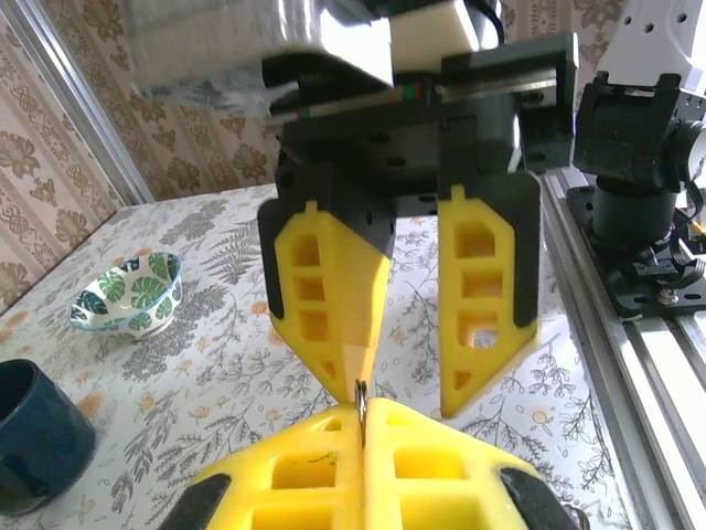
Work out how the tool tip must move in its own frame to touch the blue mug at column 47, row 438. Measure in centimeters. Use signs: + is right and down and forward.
[-23.2, 18.2, 15.8]

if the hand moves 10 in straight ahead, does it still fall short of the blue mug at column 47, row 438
No

